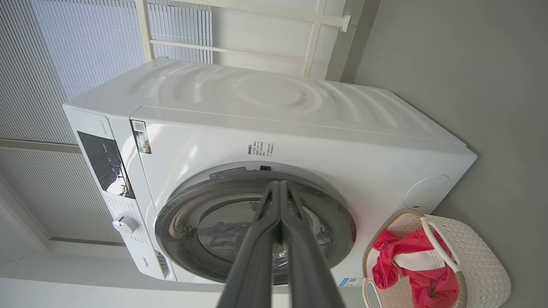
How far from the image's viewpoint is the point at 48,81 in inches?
45.98

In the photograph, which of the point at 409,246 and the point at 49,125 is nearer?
the point at 409,246

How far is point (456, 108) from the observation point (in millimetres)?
497

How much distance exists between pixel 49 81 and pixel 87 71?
26.8 centimetres

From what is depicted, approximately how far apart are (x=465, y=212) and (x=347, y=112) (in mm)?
342

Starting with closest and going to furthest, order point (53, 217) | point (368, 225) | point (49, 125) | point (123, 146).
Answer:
point (123, 146) < point (368, 225) < point (49, 125) < point (53, 217)

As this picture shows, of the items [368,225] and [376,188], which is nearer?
[376,188]

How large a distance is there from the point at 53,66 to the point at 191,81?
123.1 centimetres

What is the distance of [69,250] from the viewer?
180.4 centimetres

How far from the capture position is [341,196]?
0.465 metres

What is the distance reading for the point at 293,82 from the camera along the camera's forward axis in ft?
2.148

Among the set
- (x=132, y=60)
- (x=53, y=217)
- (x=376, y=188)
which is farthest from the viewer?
(x=53, y=217)

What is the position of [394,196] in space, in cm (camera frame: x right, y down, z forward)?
(27.7, 10.1, 47.7)

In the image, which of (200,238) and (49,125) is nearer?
(200,238)

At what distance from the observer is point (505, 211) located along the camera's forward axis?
1.221 feet

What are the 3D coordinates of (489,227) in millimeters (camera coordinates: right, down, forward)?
(429, 150, 398)

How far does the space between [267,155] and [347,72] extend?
0.819 metres

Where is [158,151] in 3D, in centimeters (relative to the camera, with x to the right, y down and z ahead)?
(-21.9, -0.2, 39.8)

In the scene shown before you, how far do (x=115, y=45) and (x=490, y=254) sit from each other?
1628 millimetres

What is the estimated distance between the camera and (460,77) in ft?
1.609

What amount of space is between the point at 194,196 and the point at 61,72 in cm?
141.1

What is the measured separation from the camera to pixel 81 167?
1.465 meters

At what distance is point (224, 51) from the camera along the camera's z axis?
110.0 centimetres
